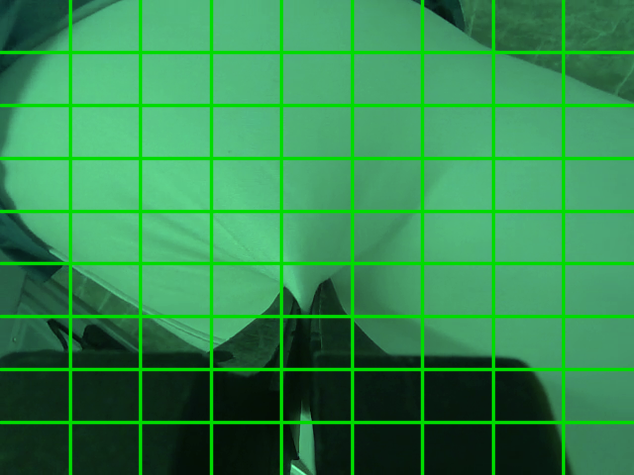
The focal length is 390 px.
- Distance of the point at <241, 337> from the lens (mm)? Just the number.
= 87
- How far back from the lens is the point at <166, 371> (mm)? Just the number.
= 33
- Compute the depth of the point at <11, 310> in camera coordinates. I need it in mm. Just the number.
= 686
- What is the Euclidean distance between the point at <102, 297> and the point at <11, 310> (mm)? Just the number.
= 230
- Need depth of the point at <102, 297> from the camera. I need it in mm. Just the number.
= 604
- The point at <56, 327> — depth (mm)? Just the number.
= 639
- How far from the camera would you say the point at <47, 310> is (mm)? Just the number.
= 657
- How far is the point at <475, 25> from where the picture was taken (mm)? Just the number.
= 379
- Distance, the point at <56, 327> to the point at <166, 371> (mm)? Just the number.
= 757
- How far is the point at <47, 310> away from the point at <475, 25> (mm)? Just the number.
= 760
